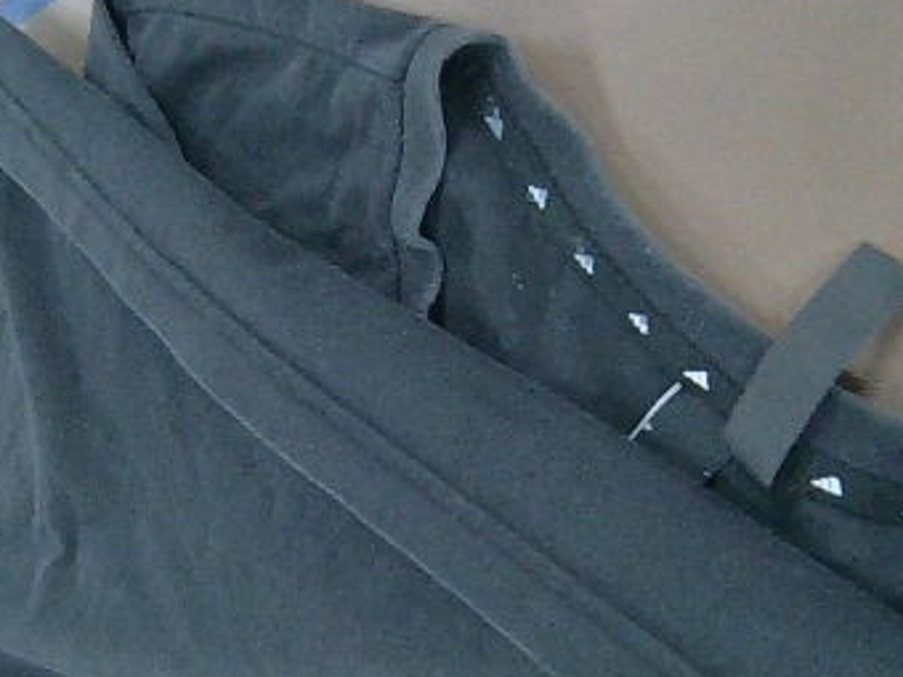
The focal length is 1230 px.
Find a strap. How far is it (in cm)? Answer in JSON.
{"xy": [869, 290], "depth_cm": 25.3}
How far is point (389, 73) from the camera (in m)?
0.317
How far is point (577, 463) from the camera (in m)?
0.290
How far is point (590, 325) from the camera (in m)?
0.295
